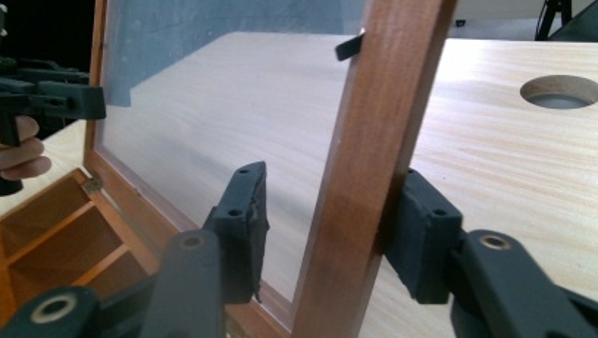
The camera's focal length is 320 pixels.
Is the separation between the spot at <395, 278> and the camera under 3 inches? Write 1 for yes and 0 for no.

0

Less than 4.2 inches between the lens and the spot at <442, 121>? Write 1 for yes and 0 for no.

0

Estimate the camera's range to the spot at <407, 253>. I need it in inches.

approx. 3.1 inches

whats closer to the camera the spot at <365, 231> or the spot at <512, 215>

the spot at <365, 231>

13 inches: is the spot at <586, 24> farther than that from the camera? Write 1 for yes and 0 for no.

1

